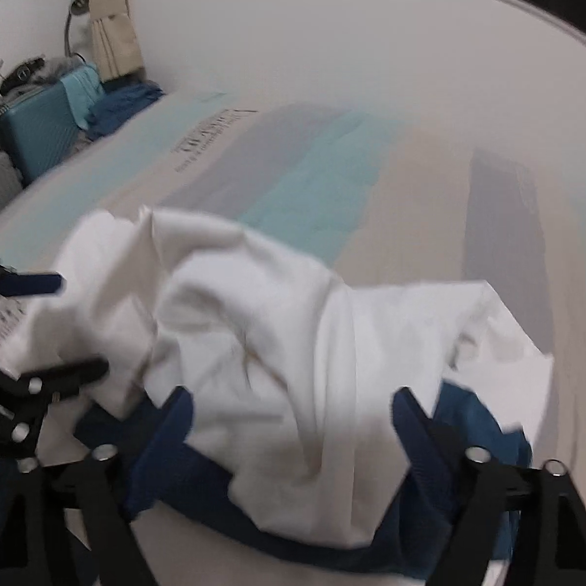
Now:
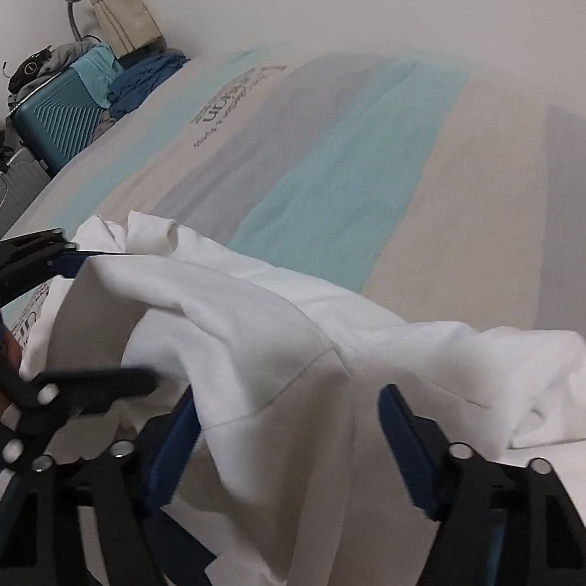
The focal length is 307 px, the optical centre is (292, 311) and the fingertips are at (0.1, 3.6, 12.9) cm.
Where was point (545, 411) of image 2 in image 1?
[475, 339]
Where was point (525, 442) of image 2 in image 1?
[466, 365]
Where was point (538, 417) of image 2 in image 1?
[471, 344]
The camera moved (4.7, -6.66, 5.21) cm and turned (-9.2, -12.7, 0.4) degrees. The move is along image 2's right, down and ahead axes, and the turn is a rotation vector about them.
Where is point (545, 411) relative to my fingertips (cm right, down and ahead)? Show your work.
Match in image 1: (475, 339)
Lens distortion: too large to triangulate
Depth by eye ≈ 11.7 cm
Right of the camera ≈ 13.8 cm
Down from the camera ≈ 5.5 cm
Offset = (right, down, depth) − fingertips = (13.8, 5.5, 11.7) − (0.1, 3.6, 12.9) = (13.7, 1.9, -1.2) cm
Between the fingers? no
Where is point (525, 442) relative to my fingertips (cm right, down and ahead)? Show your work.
Match in image 1: (466, 365)
Lens distortion: too large to triangulate
Depth by eye ≈ 11.6 cm
Right of the camera ≈ 12.4 cm
Down from the camera ≈ 7.0 cm
Offset = (right, down, depth) − fingertips = (12.4, 7.0, 11.6) − (0.1, 3.6, 12.9) = (12.3, 3.4, -1.3) cm
Between the fingers? no
